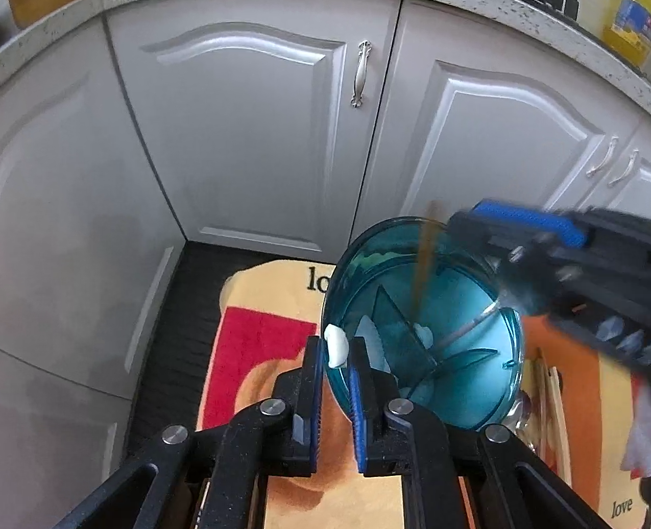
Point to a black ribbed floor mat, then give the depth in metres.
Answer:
(194, 286), 0.821 metres

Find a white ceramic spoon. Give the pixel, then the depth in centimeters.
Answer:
[337, 347], 11.5 centimeters

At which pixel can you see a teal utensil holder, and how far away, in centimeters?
[469,388], 17.1 centimeters

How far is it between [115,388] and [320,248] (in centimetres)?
59.8

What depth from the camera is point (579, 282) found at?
6.9 cm

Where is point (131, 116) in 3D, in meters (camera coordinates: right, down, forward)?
(-0.370, -0.285, 0.471)

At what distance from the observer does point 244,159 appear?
556 mm

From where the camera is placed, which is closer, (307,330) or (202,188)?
(307,330)

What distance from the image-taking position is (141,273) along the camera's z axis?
633 millimetres

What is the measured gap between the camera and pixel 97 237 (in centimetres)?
45.9

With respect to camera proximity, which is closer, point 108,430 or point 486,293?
point 486,293

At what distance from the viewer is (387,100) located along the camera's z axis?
0.414 metres

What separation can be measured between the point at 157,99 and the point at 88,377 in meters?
0.525

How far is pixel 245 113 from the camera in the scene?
0.465 m

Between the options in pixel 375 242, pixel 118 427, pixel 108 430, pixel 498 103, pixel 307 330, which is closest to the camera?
pixel 375 242

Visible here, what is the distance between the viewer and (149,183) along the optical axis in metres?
0.601

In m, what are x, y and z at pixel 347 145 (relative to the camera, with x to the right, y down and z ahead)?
(0.037, -0.198, 0.500)

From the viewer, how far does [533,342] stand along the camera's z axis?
0.917ft

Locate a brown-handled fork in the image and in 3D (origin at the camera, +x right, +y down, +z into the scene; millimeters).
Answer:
(424,266), at (59, 1, 184)

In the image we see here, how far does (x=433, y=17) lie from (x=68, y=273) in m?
0.647

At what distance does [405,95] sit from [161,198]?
57.5 cm
